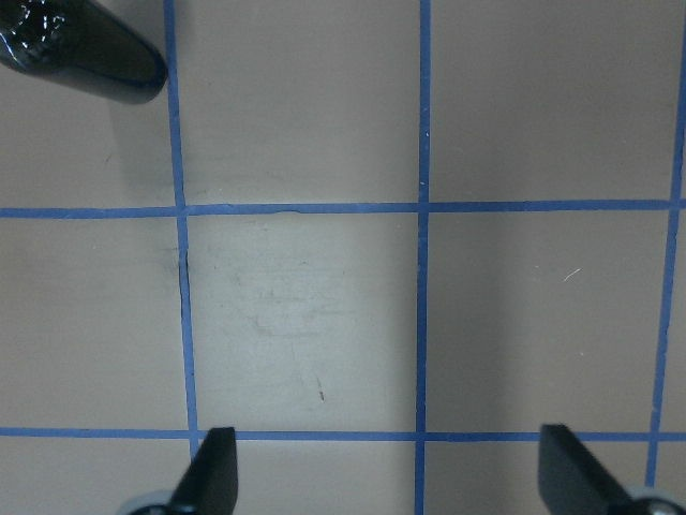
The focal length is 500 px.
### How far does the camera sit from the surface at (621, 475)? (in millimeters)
Roughly 515 mm from the viewpoint.

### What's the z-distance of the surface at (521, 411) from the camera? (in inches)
Depth: 20.0 in.

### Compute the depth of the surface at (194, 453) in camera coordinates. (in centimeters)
About 52.9 cm.

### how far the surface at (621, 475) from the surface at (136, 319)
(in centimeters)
roughly 52.9 cm

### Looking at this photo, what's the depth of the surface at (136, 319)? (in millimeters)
About 510 mm from the camera.

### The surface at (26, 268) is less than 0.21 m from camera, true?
nope

